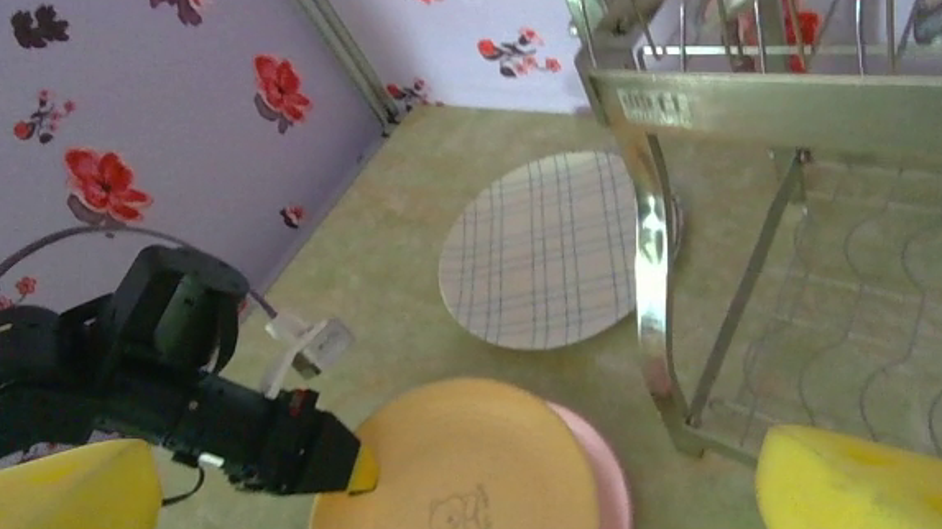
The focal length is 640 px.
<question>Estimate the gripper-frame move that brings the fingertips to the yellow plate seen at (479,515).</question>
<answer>Right: 2.3cm, down: 31.7cm, forward: 25.6cm</answer>
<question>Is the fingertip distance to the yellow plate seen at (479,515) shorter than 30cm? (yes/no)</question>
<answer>No</answer>
